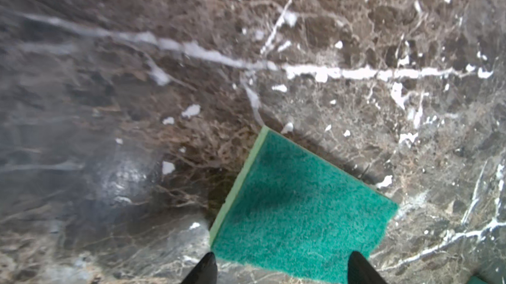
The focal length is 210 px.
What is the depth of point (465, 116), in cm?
18.5
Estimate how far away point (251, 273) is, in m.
0.143
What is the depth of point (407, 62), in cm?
14.7
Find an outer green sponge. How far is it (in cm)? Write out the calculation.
Location: (301, 214)
Edges: (277, 270), (331, 164)
Apparent size = √((331 - 277)² + (270 - 164)²) = 119 px
Actual size ≈ 6.8 cm
Depth = focal length · actual size / apparent size = 210 · 6.8 / 119 = 12.0 cm
